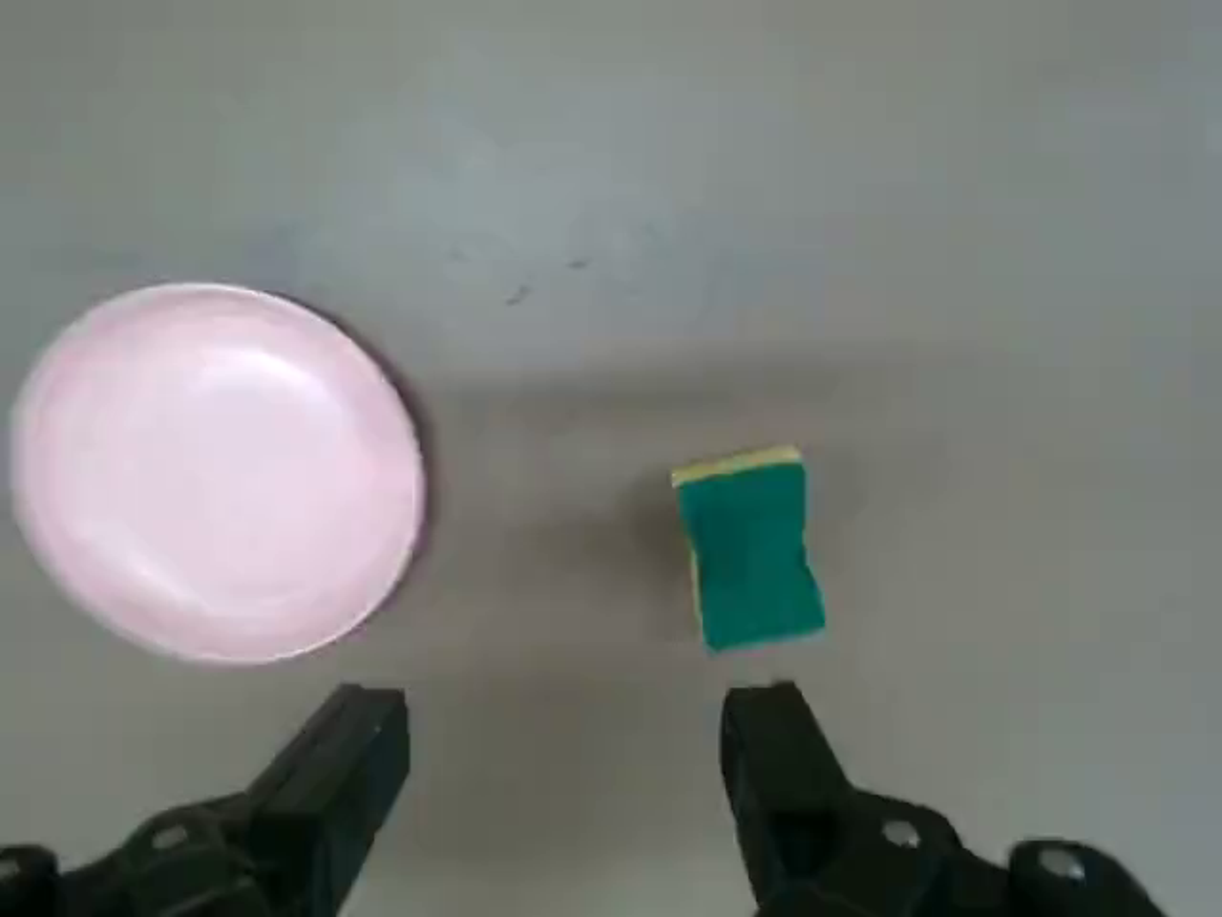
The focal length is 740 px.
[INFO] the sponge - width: 2.4 inches
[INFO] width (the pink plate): 8.1 inches
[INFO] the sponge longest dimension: 4.1 inches
